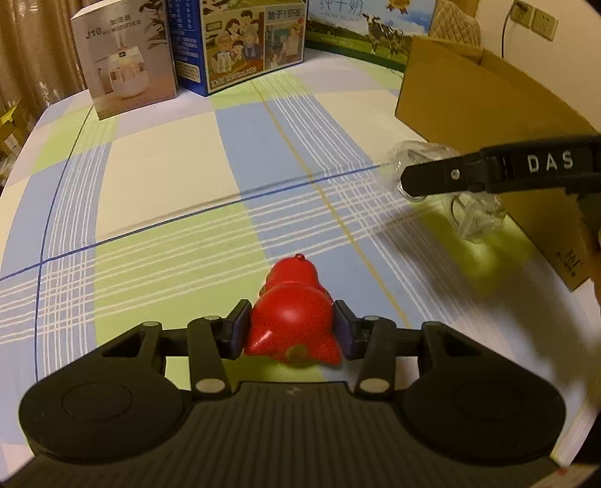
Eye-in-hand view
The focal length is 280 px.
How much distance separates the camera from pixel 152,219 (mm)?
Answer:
227mm
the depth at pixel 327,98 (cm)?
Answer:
37.0cm
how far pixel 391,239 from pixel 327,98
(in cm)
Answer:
25.1cm
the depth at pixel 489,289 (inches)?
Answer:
7.9in
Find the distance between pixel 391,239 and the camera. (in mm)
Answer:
229mm
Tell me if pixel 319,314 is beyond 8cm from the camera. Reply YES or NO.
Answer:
YES
